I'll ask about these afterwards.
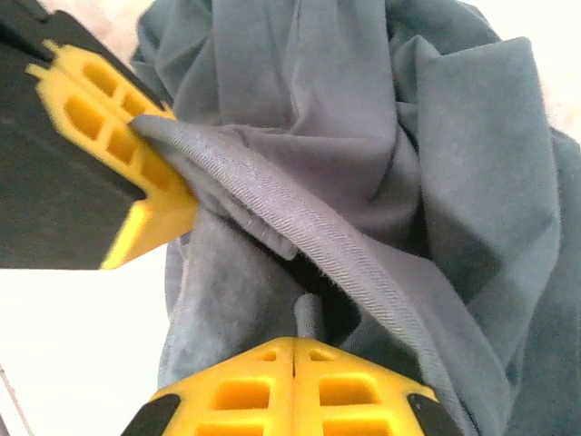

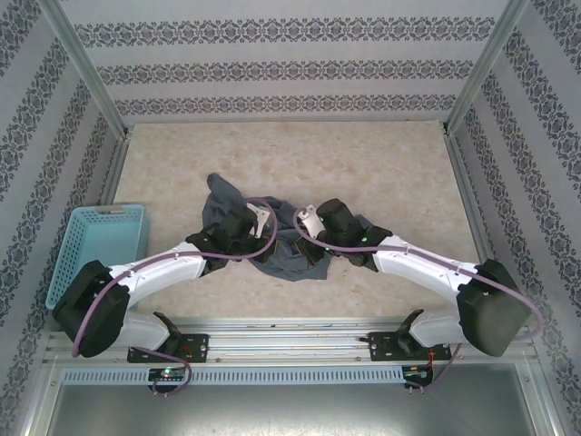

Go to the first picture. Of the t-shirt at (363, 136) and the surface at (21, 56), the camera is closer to the surface at (21, 56).
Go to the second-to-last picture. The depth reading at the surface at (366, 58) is 17.5 cm.
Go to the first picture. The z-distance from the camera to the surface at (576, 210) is 14.4 cm.
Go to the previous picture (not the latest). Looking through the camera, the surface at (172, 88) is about 22.2 cm away.
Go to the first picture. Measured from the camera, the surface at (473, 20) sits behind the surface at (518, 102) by 4.6 cm.
